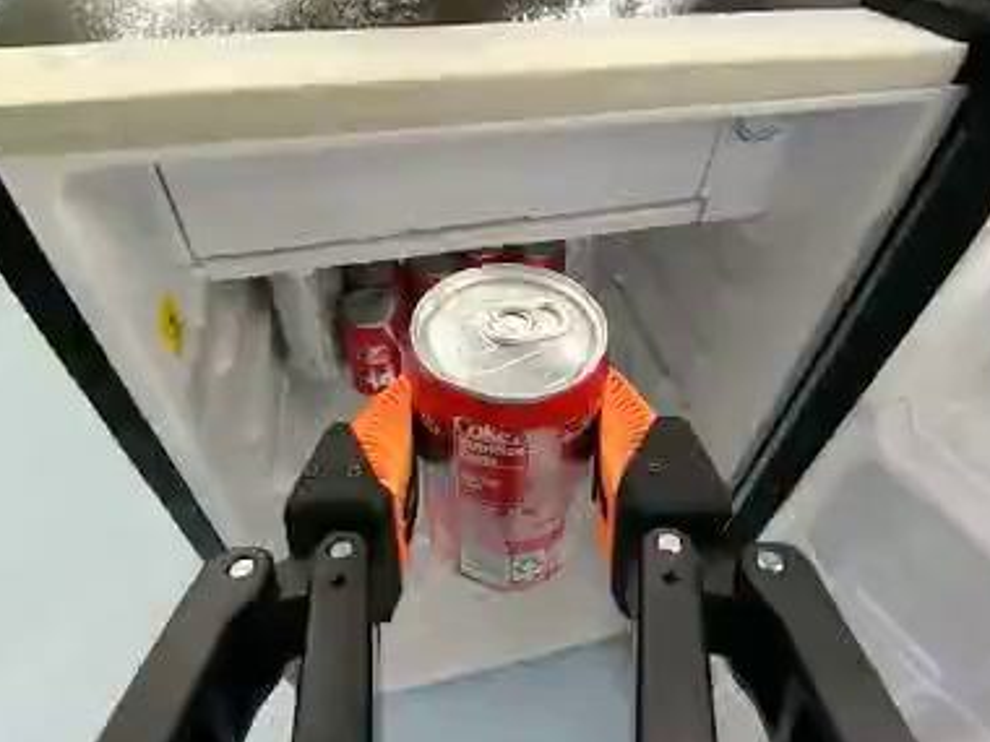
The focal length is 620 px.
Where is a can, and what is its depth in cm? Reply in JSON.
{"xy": [509, 357], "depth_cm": 17.4}
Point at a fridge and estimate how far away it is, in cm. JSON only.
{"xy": [978, 318], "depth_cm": 27.7}
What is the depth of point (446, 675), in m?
0.761
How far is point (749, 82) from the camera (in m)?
0.269
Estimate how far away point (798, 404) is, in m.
0.430
